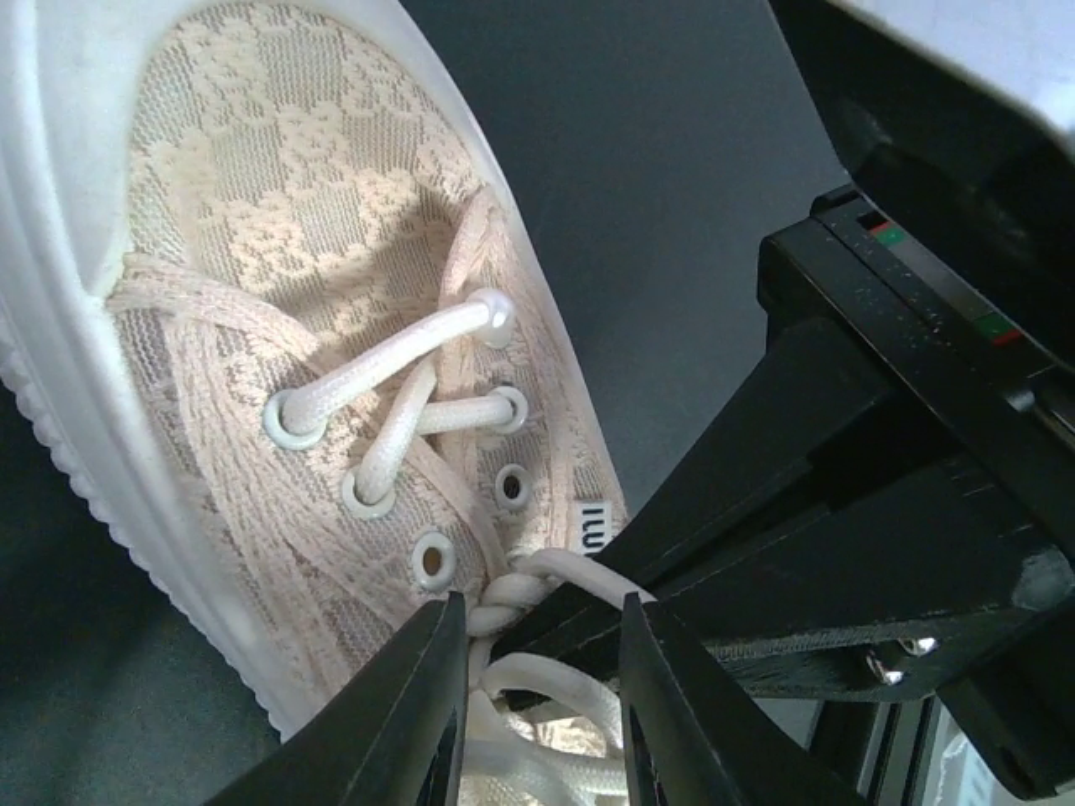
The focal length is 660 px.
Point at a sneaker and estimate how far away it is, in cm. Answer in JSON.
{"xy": [289, 356], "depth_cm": 9.7}
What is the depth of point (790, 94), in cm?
31.8
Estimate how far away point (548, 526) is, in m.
0.129
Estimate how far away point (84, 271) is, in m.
0.085
